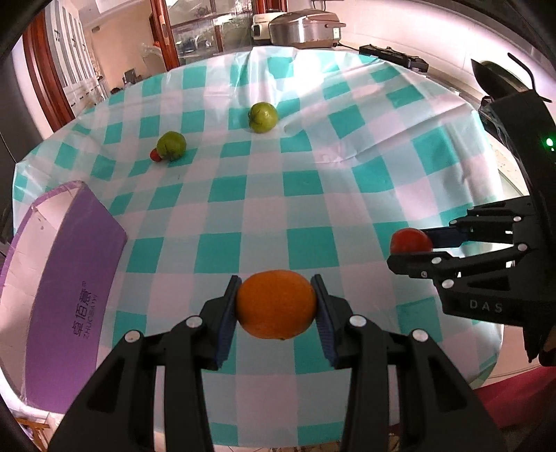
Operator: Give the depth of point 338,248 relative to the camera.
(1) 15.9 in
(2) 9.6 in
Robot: (2)
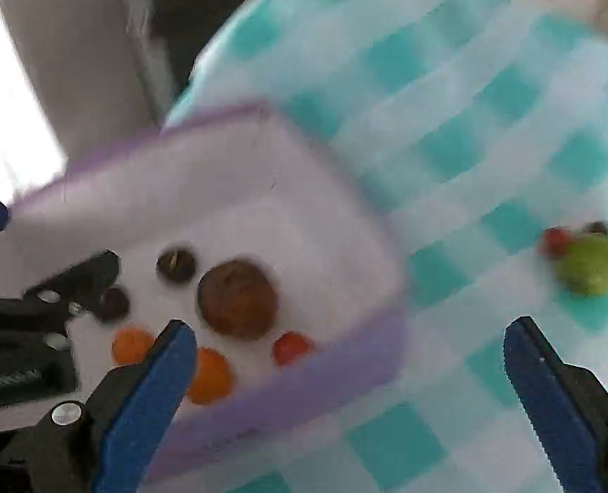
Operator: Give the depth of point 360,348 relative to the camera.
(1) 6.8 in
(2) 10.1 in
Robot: (2)
